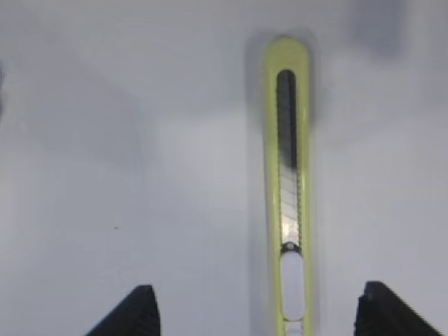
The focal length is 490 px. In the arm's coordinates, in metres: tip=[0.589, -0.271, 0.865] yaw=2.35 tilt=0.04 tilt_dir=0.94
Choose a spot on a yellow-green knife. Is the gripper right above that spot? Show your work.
Yellow-green knife: pixel (287, 184)
Going straight down, the gripper lands at: (250, 180)
Offset right in the image ≈ 0.013 m
Offset up in the image ≈ 0.001 m
Image right, in the arm's axes = (cos(yaw), sin(yaw)) = (cos(2.35), sin(2.35)) = (-0.703, 0.711)
Image up, in the arm's axes = (-sin(yaw), cos(yaw)) = (-0.711, -0.703)
Move = offset right × image right + offset up × image up = 0.013 × (-0.703, 0.711) + 0.001 × (-0.711, -0.703) = (-0.010, 0.009) m
Target = tip + move = (0.589, -0.271) + (-0.010, 0.009) = (0.579, -0.262) m
Distance to move = √((-0.010)² + 0.009²) = 0.013 m
Lined up (within 0.02 m)? 0.013 < 0.02, so yes
